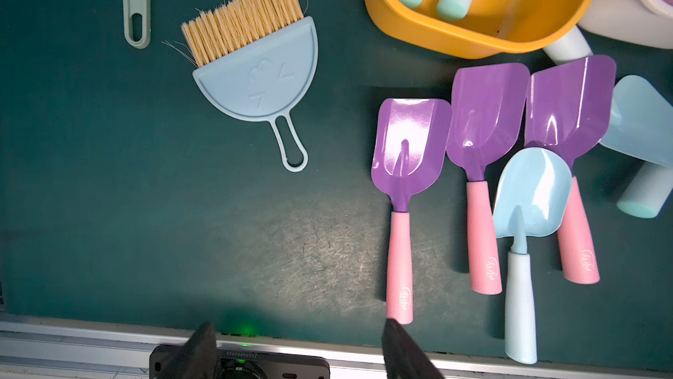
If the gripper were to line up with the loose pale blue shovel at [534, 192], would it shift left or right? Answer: Going by the photo, right.
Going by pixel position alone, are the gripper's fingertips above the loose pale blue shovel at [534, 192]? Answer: No.
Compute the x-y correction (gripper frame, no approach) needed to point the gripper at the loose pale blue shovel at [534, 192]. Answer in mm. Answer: You'd move 232mm right and 48mm down.
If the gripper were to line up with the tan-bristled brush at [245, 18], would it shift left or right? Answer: Going by the photo, left.
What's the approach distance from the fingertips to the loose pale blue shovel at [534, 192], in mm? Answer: 160mm or so.
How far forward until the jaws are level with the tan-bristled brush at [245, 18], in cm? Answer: Roughly 21.1cm.
